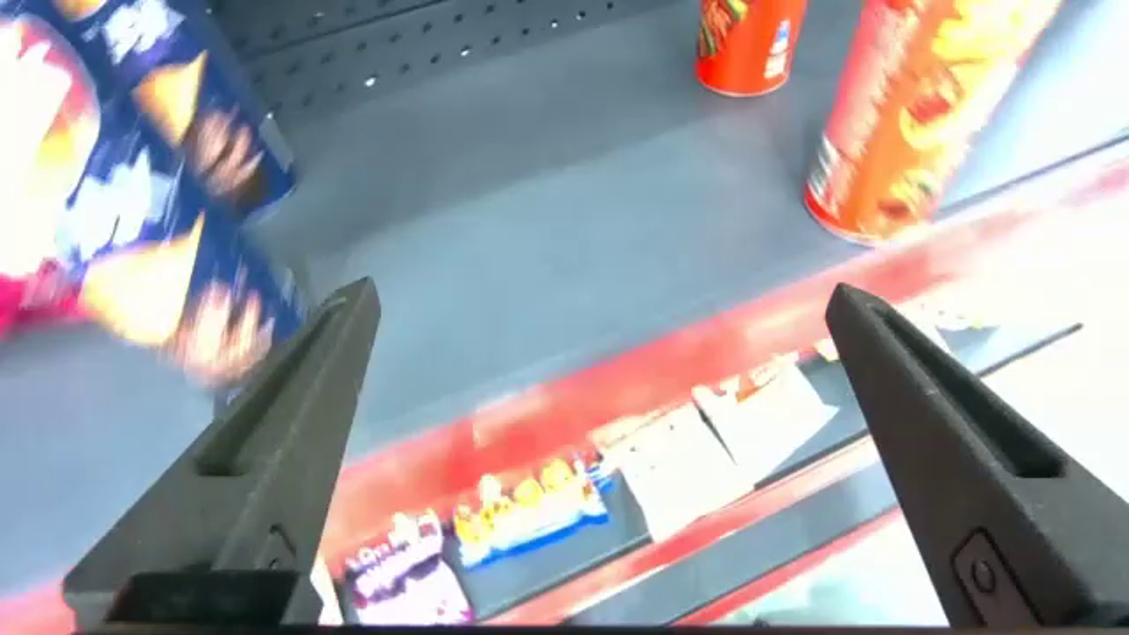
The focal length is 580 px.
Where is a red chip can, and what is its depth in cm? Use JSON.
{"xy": [939, 50], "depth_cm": 22.9}
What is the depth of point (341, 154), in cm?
40.7
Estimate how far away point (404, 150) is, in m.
0.400
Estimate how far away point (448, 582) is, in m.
0.607
